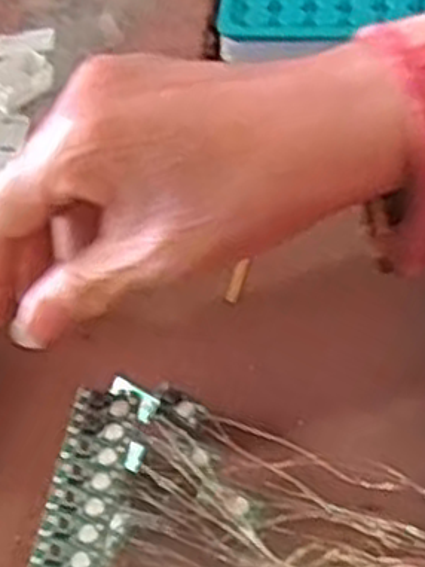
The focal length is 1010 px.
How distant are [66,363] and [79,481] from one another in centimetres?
7.5

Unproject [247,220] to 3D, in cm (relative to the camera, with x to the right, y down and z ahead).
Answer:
(1.0, -1.7, 28.5)

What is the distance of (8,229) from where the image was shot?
0.30 m

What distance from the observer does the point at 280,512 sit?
34.4cm

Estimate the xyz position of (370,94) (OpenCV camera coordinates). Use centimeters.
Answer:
(4.3, -5.1, 28.4)

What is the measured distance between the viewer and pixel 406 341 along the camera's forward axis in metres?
0.39

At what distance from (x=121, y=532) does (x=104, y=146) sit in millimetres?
125

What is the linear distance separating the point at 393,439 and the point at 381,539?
0.04 metres

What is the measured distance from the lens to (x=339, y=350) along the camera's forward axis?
0.40 metres

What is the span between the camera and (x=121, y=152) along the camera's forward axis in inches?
11.14

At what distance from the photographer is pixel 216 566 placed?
1.062ft

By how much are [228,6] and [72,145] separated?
21.6cm

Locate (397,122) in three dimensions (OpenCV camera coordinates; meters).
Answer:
(0.050, -0.043, 0.281)

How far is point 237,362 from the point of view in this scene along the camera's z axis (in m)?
0.40

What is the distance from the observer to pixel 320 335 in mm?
399

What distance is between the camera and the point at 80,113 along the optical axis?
11.39 inches

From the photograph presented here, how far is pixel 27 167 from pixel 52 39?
0.648 feet
